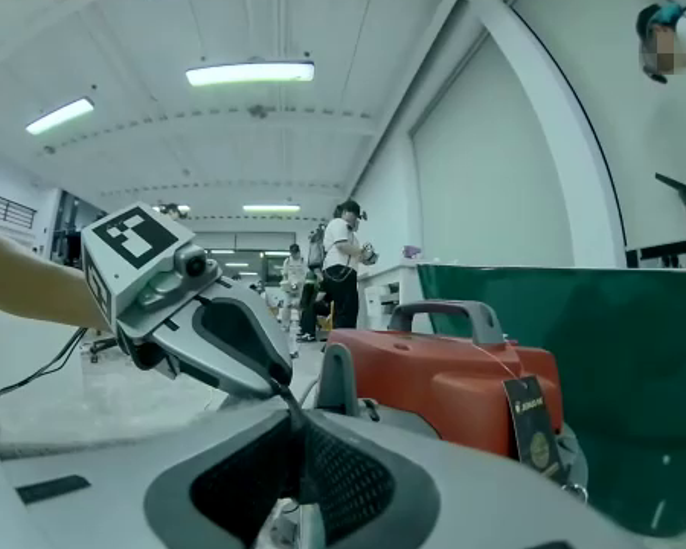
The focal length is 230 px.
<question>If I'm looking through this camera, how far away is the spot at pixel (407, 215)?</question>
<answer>about 247 centimeters</answer>
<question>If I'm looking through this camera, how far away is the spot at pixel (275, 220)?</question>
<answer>about 471 centimeters</answer>
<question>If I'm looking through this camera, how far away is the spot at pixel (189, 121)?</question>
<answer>about 233 centimeters</answer>
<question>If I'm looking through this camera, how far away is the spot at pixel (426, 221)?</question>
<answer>about 242 centimeters</answer>
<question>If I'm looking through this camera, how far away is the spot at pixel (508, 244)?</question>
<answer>about 143 centimeters</answer>
